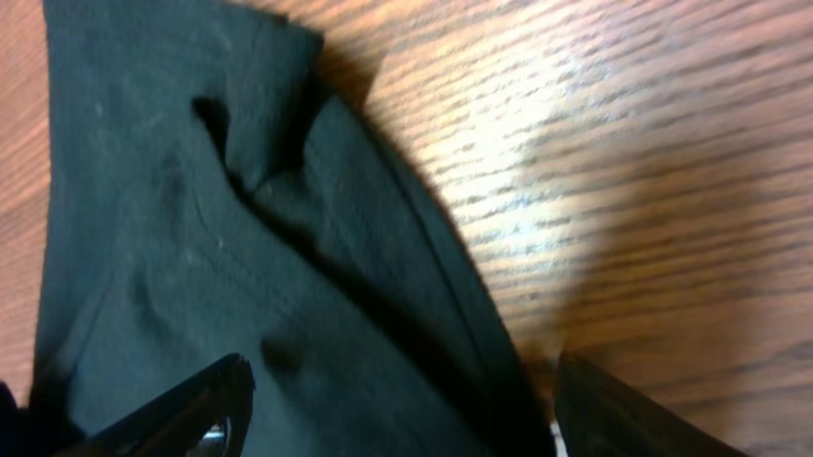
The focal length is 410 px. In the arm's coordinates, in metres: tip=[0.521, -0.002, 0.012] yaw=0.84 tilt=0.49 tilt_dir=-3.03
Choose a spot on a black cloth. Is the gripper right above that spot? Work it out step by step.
Black cloth: at (252, 240)
Where the gripper would land: (420, 356)
Error right in the image ~ -0.051 m
Error up in the image ~ 0.028 m
Image right, in the arm's axes = (cos(yaw), sin(yaw)) = (cos(0.84), sin(0.84)) = (0.667, 0.745)
Image up, in the arm's axes = (-sin(yaw), cos(yaw)) = (-0.745, 0.667)
Move = error right * image right + error up * image up = -0.051 * (0.667, 0.745) + 0.028 * (-0.745, 0.667) = (-0.055, -0.019) m
Goal = tip + move = (0.521, -0.002) + (-0.055, -0.019) = (0.466, -0.021) m
Distance to move = sqrt((-0.055)**2 + (-0.019)**2) = 0.058 m
Lined up (within 0.02 m)? 0.058 >= 0.02, so no
